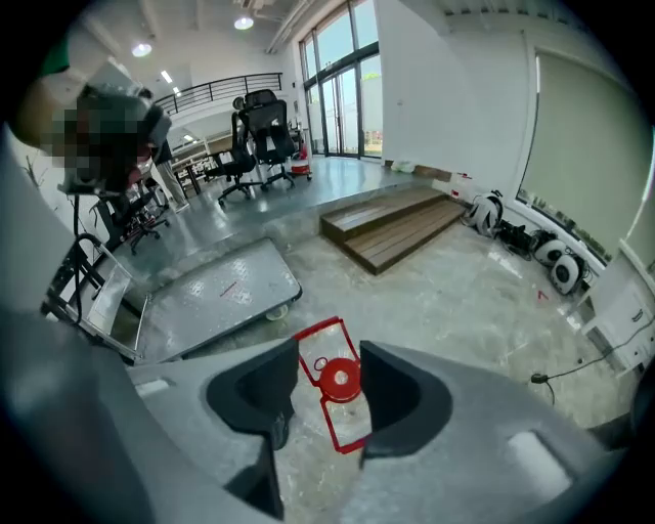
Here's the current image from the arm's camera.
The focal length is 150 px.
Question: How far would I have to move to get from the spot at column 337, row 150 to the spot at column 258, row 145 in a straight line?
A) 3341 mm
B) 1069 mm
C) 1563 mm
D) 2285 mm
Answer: A

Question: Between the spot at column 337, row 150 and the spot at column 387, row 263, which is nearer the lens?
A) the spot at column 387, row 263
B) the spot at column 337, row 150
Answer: A

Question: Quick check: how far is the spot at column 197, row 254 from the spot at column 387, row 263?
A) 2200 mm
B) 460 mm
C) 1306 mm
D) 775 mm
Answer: C

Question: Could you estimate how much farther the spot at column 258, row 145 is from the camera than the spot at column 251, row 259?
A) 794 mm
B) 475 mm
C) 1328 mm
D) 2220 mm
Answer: B

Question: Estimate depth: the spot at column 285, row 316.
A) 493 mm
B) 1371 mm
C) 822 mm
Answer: C

